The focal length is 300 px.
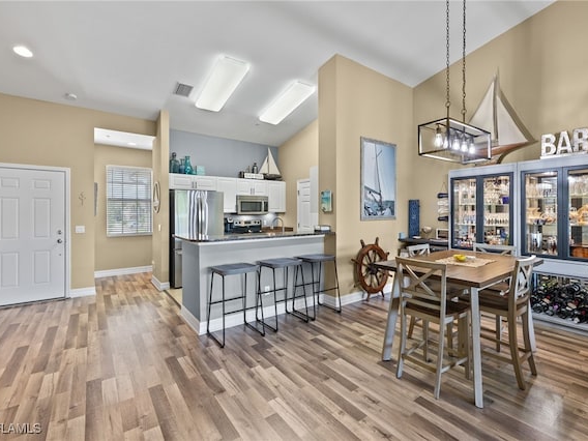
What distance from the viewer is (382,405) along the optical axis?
2.11 metres

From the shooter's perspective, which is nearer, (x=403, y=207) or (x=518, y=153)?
(x=518, y=153)

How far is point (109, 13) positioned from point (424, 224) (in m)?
5.23

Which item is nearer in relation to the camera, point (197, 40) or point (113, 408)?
point (113, 408)

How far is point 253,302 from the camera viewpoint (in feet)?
12.5

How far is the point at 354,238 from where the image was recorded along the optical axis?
4.55m

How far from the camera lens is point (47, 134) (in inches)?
185

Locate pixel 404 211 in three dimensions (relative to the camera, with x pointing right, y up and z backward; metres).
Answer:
(1.98, 0.16, -5.27)

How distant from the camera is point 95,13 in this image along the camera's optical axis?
3.14 meters

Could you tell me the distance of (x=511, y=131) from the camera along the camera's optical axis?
3.94m

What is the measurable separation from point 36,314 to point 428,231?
6.04 meters

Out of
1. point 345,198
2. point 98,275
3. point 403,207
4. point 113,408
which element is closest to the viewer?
point 113,408

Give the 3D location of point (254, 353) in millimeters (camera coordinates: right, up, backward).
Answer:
(-385, -1302, -2927)

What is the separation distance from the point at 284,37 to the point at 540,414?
175 inches

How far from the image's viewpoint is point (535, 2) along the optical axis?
3.68 m

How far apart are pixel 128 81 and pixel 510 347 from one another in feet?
17.8

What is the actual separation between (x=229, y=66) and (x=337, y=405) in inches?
166

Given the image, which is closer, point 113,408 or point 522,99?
point 113,408

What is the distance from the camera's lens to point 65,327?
3.68 meters

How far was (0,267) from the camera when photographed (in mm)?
4421

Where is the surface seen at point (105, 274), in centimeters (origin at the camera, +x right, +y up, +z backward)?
(-398, -115, -640)

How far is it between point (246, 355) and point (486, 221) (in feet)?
11.9

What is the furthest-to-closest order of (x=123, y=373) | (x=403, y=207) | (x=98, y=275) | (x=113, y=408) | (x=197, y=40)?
(x=98, y=275), (x=403, y=207), (x=197, y=40), (x=123, y=373), (x=113, y=408)
